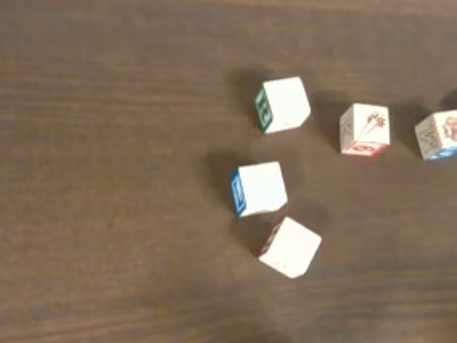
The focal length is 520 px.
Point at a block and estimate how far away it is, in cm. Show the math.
Location: (282, 102)
Edge pixels: (258, 110), (306, 98)
Apparent span = √((306 - 258)² + (110 - 98)²) = 49 px
Real span ≈ 3.7 cm
Depth = focal length × real span / apparent span = 520 × 3.7 / 49 = 39.3 cm
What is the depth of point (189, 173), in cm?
38.9
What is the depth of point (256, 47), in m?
0.425
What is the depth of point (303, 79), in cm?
43.1
